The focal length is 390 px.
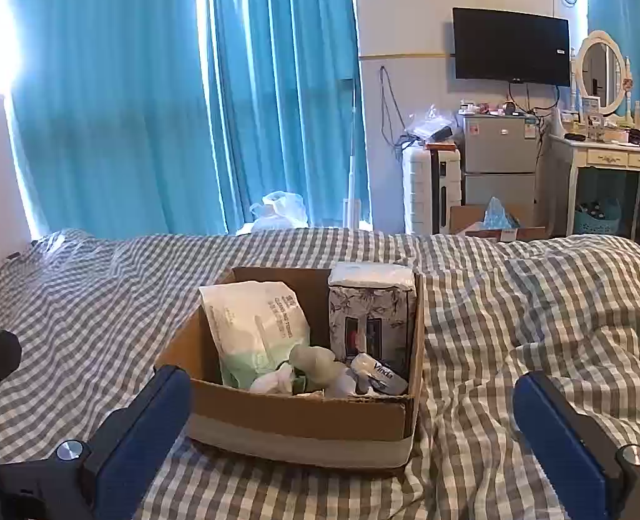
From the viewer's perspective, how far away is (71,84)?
112.5 centimetres

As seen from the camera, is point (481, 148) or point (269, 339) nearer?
point (269, 339)

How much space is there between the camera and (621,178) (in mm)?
1819

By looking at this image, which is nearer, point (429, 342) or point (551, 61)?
point (429, 342)

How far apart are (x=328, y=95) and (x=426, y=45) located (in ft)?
2.215

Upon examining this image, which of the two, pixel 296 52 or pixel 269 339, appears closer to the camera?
pixel 269 339

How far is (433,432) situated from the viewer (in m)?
0.328

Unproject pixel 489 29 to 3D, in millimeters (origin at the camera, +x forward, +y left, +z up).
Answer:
(1733, -922, 1305)

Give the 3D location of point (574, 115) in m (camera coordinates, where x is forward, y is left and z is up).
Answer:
(1.737, -1.431, 0.833)

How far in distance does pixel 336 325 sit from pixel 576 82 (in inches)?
89.76

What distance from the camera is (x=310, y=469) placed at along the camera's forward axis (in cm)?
31.7

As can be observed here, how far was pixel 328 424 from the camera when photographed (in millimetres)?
274

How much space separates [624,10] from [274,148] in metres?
2.499

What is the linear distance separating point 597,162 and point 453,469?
2.001 metres

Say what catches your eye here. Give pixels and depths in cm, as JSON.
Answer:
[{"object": "blue tissue packet", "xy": [380, 372], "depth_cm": 32.5}, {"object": "grey plush toy", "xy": [318, 360], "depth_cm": 34.7}, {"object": "small fridge", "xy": [499, 160], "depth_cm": 177.5}, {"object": "patterned tissue pack", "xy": [370, 319], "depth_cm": 37.8}, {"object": "grey checked bed", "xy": [480, 494], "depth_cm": 24.4}, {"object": "dressing table", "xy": [617, 164], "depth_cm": 156.1}]

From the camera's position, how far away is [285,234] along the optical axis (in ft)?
2.380

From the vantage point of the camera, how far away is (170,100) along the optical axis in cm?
178.5

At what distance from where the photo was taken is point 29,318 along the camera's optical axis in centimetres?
46.0
